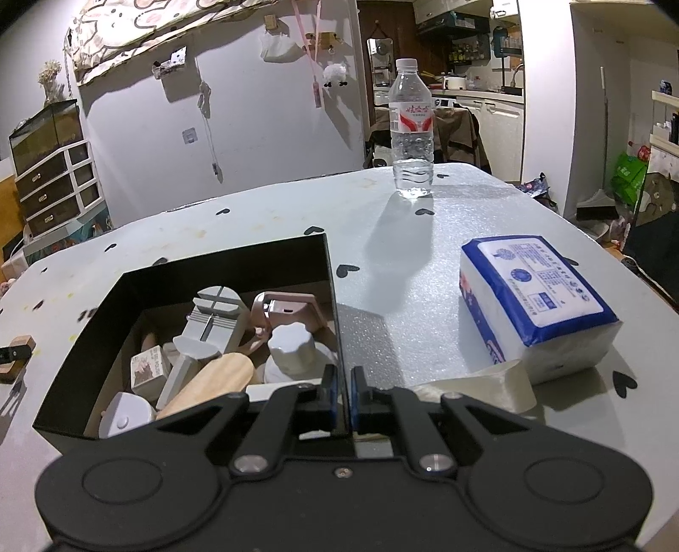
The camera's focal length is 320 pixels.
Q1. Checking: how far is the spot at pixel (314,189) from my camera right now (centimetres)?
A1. 55.0 cm

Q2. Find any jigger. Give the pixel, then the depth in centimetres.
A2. not in this picture

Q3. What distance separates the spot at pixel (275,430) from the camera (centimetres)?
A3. 6.7 cm

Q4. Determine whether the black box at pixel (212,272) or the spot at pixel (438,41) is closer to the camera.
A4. the black box at pixel (212,272)

